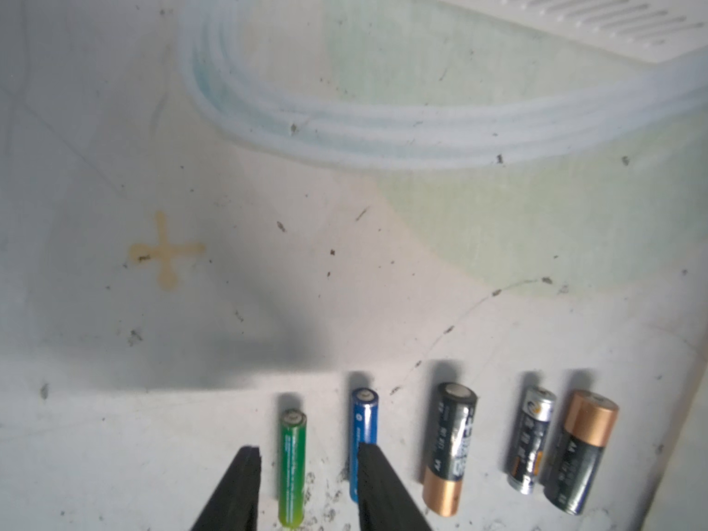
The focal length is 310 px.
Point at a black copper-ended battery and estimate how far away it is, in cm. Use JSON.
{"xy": [592, 412], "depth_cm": 12.5}
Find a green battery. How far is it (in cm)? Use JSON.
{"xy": [291, 480], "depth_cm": 11.6}
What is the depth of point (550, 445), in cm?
13.9
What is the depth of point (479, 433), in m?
0.13
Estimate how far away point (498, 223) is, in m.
0.11
